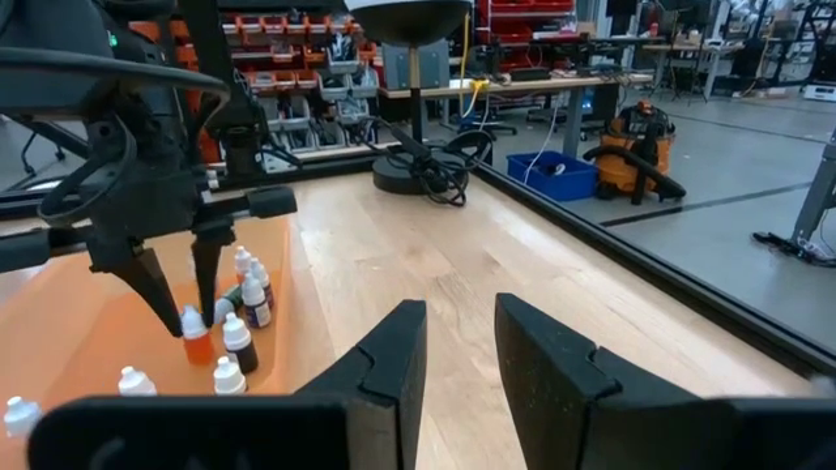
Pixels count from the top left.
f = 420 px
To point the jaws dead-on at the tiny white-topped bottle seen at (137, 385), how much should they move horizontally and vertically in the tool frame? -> left by 0.174 meters, then down by 0.109 meters
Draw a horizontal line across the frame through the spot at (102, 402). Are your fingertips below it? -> no
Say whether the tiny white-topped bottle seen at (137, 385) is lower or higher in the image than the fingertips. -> lower
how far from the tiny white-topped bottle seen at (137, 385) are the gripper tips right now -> approx. 0.229 meters
